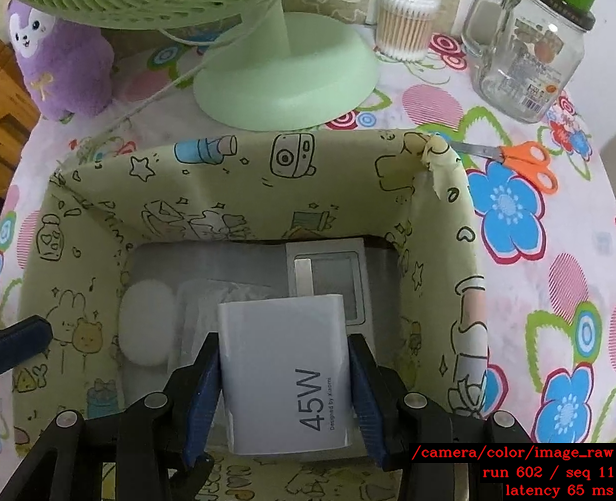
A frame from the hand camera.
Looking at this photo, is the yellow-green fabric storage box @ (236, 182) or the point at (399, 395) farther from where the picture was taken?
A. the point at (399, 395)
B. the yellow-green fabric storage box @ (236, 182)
B. the yellow-green fabric storage box @ (236, 182)
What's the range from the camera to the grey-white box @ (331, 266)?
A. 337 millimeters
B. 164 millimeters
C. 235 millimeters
B. 164 millimeters
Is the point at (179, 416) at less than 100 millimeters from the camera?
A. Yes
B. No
A. Yes
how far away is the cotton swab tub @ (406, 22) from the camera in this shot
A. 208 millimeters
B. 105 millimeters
A. 208 millimeters
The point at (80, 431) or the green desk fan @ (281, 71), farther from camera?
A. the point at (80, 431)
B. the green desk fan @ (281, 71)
B. the green desk fan @ (281, 71)
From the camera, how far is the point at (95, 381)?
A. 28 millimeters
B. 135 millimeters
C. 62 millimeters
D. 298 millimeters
B. 135 millimeters
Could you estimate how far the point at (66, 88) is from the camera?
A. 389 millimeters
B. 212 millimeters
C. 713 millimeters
B. 212 millimeters
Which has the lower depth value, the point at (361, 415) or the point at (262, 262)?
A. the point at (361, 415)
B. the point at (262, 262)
A. the point at (361, 415)
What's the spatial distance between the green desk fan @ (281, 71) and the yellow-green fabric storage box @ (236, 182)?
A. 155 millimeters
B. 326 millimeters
A. 155 millimeters
